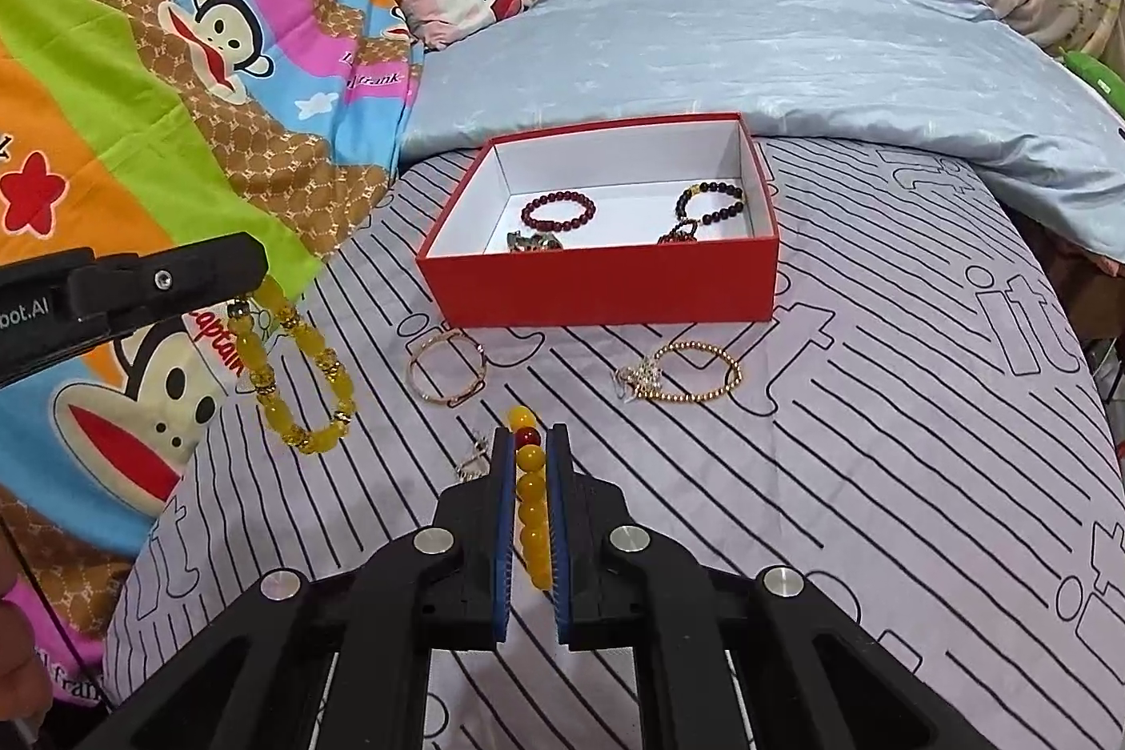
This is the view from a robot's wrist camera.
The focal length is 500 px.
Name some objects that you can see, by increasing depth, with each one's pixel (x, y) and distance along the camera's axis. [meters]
- silver charm: [477, 465], 0.278 m
- thin gold bracelet: [643, 380], 0.286 m
- silver charm: [642, 380], 0.286 m
- red box: [613, 269], 0.289 m

